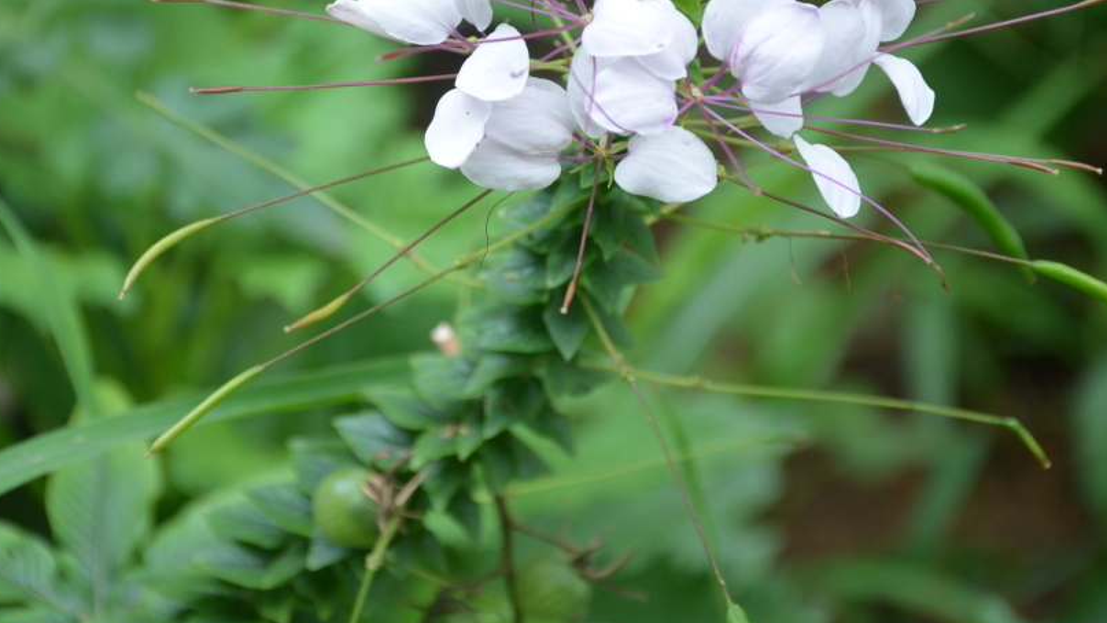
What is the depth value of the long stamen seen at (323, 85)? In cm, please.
Roughly 17.7 centimetres.
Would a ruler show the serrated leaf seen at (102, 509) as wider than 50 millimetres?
no
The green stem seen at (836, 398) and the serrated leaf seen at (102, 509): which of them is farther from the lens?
The serrated leaf is farther.
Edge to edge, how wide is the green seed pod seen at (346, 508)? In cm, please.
About 1.2 centimetres.
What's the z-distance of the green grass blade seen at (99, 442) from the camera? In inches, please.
7.6 inches.
